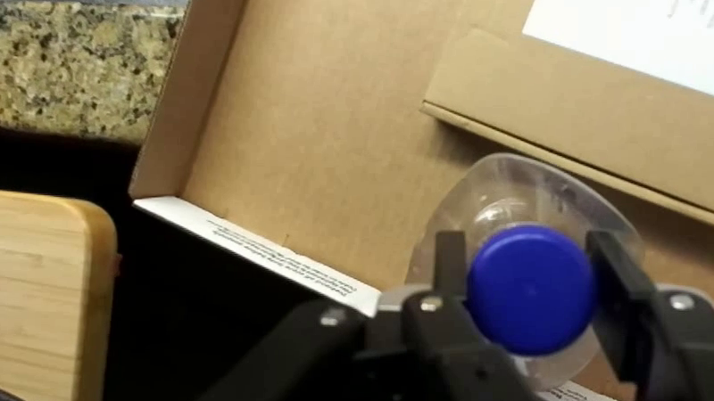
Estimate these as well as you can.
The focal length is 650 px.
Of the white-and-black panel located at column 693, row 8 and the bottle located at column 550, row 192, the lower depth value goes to the bottle.
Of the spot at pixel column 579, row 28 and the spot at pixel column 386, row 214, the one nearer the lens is the spot at pixel column 579, row 28.
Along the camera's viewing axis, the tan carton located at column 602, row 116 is 29.8 centimetres out.
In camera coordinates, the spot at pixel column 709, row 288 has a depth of 29.9 centimetres.
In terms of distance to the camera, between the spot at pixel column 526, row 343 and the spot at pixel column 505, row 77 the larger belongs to the spot at pixel column 505, row 77.
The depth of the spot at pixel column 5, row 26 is 49.6 centimetres.
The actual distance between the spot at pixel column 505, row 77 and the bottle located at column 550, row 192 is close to 13.8 centimetres.
